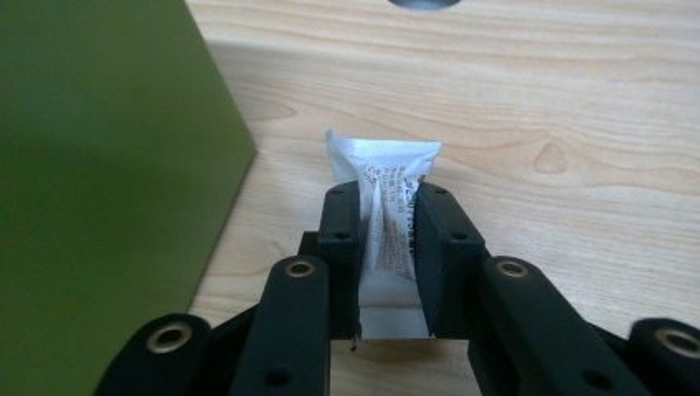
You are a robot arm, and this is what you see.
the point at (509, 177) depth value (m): 0.133
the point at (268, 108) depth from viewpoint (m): 0.158
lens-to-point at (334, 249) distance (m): 0.076
